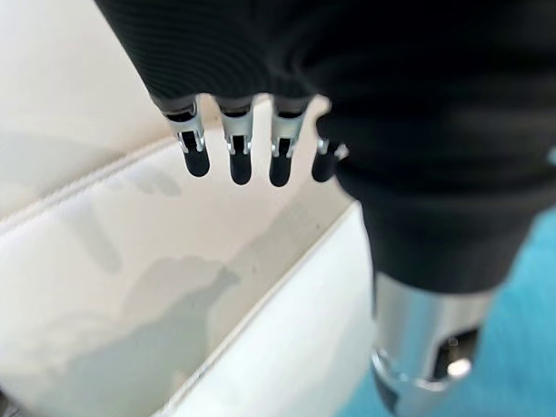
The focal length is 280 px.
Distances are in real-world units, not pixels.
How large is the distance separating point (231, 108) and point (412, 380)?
12.7 cm

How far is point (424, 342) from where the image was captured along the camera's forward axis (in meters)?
0.064

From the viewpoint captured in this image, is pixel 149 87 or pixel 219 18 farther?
pixel 149 87

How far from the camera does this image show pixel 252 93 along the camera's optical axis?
90 millimetres

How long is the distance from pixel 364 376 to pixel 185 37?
225 mm

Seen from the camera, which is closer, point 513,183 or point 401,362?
point 513,183

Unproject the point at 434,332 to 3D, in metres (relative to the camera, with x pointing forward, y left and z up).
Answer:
(0.062, -0.035, -0.028)

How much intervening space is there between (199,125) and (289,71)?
0.095 m

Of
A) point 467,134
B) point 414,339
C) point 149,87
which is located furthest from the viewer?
point 149,87

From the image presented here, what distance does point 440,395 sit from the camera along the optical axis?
7.3 centimetres

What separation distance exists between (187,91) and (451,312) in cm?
9.7

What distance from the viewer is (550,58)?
0.130 ft

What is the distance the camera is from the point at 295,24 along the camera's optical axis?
0.174ft

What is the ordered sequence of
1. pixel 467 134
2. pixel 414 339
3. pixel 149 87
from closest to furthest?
pixel 467 134, pixel 414 339, pixel 149 87

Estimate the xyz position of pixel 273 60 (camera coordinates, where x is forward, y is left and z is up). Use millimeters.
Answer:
(68, 1, 34)

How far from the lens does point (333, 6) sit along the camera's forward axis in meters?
0.045

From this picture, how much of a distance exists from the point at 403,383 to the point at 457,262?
0.043 metres

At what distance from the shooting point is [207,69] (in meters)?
0.081

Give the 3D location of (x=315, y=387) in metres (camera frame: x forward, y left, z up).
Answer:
(0.197, -0.027, -0.129)

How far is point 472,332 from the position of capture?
0.206 feet

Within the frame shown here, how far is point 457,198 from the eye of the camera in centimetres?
4.7

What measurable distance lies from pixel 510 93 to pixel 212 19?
56 mm

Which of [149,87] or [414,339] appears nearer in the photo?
[414,339]
